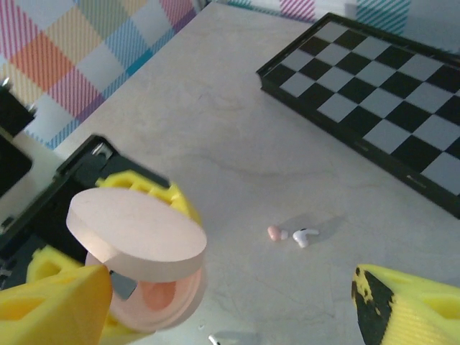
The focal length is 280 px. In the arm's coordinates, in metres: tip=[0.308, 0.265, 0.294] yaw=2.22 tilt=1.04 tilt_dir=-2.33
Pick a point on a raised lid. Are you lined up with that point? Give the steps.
Raised lid: at (136, 233)
Where the gripper would land if lowered vertically: (296, 328)
Gap right in the image ≈ -0.032 m
Gap up in the image ≈ 0.016 m
Image right, in the arm's axes = (cos(yaw), sin(yaw)) = (cos(2.22), sin(2.22)) = (-0.605, 0.797)
Image up, in the arm's axes = (-sin(yaw), cos(yaw)) = (-0.797, -0.605)
Move = gap right · image right + gap up · image up = -0.032 · (-0.605, 0.797) + 0.016 · (-0.797, -0.605) = (0.007, -0.035) m
Goal = tip + move = (0.308, 0.265) + (0.007, -0.035) = (0.315, 0.230) m
Length of the move = √(0.007² + (-0.035)²) = 0.036 m
Lined up (within 0.02 m)? 0.036 ≥ 0.02, so no
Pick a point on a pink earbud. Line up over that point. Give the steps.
Pink earbud: at (274, 233)
Where the gripper would land if lowered vertically: (296, 328)
Gap right in the image ≈ -0.014 m
Gap up in the image ≈ 0.111 m
Image right, in the arm's axes = (cos(yaw), sin(yaw)) = (cos(2.22), sin(2.22)) = (-0.605, 0.797)
Image up, in the arm's axes = (-sin(yaw), cos(yaw)) = (-0.797, -0.605)
Move = gap right · image right + gap up · image up = -0.014 · (-0.605, 0.797) + 0.111 · (-0.797, -0.605) = (-0.080, -0.078) m
Goal = tip + move = (0.308, 0.265) + (-0.080, -0.078) = (0.228, 0.187) m
Length of the move = √((-0.080)² + (-0.078)²) = 0.112 m
Lined up before the move (within 0.02 m)? 0.112 ≥ 0.02, so no
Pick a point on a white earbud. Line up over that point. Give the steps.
White earbud: at (301, 236)
Where the gripper would land if lowered vertically: (296, 328)
Gap right in the image ≈ 0.020 m
Gap up in the image ≈ 0.103 m
Image right, in the arm's axes = (cos(yaw), sin(yaw)) = (cos(2.22), sin(2.22)) = (-0.605, 0.797)
Image up, in the arm's axes = (-sin(yaw), cos(yaw)) = (-0.797, -0.605)
Move = gap right · image right + gap up · image up = 0.020 · (-0.605, 0.797) + 0.103 · (-0.797, -0.605) = (-0.094, -0.046) m
Goal = tip + move = (0.308, 0.265) + (-0.094, -0.046) = (0.214, 0.219) m
Length of the move = √((-0.094)² + (-0.046)²) = 0.105 m
Lined up before the move (within 0.02 m)? 0.105 ≥ 0.02, so no
